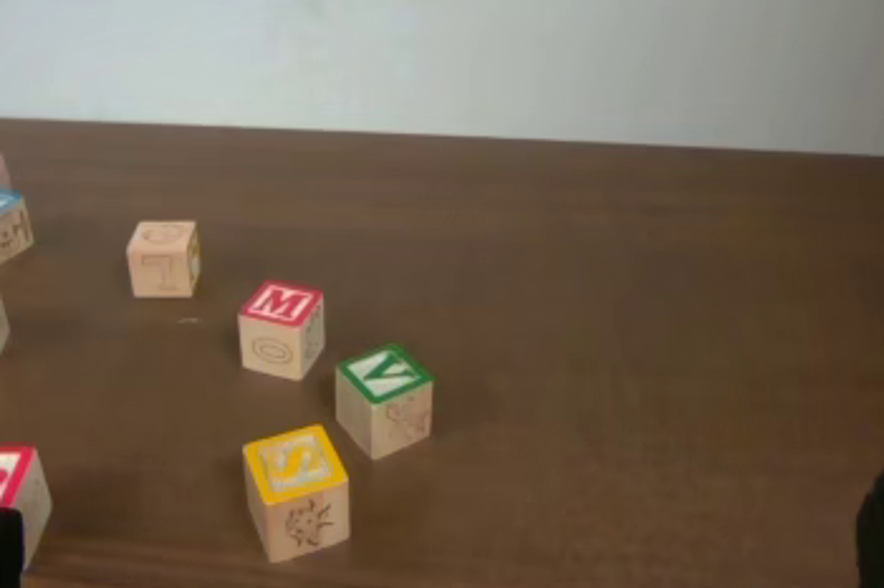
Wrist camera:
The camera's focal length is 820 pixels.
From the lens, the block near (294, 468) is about 11.3in away.
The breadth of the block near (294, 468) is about 1.3in.
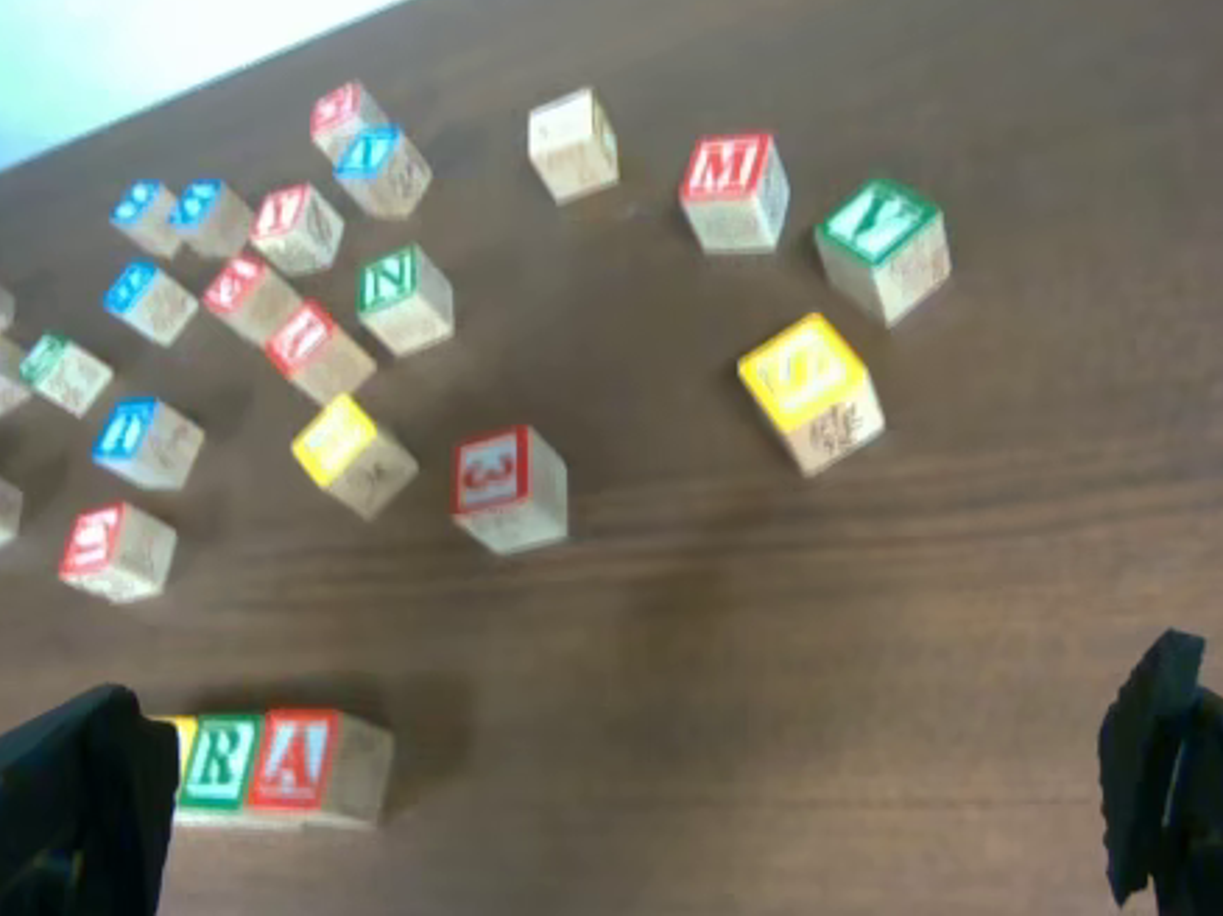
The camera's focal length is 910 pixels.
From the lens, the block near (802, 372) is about 10.8in away.
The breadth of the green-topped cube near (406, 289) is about 1.6in.
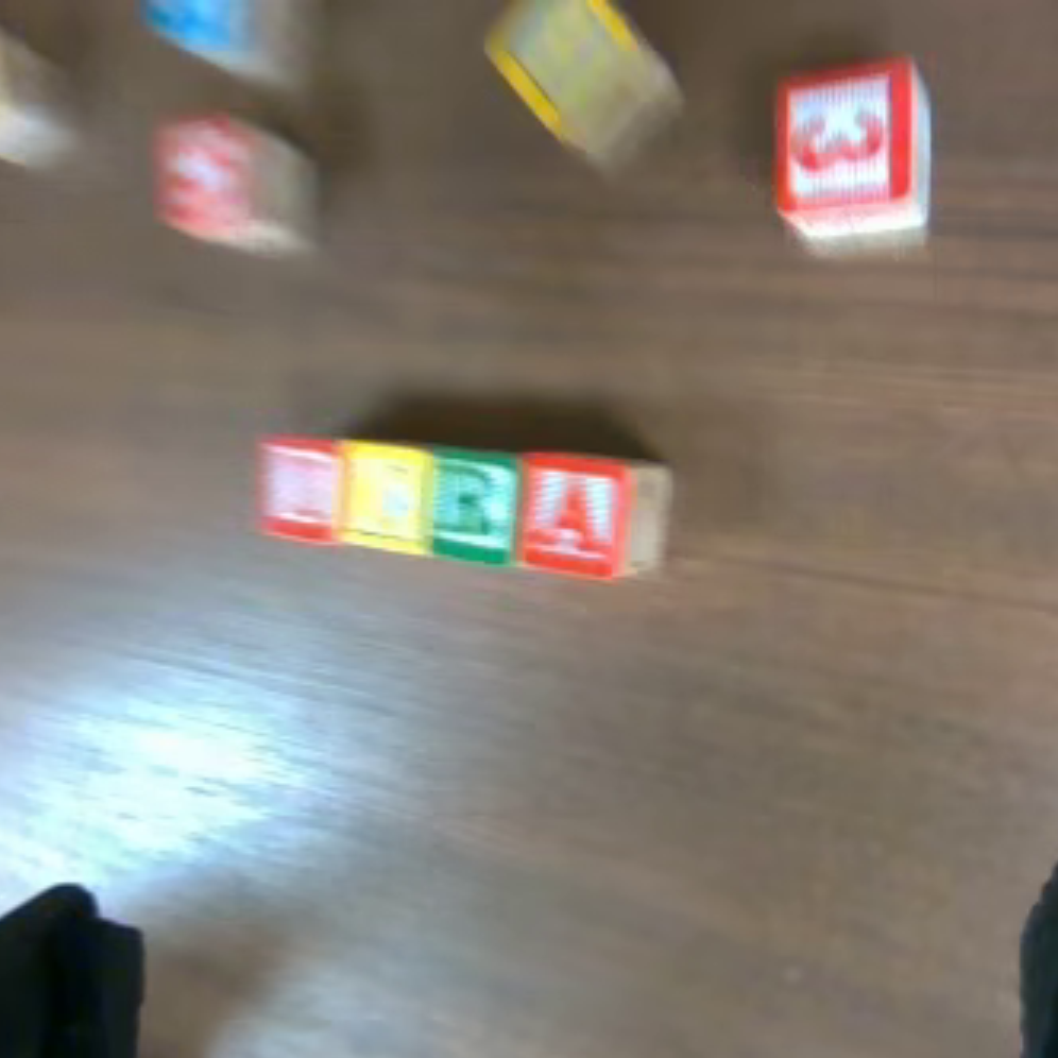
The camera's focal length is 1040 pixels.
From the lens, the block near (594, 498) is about 10.6in away.
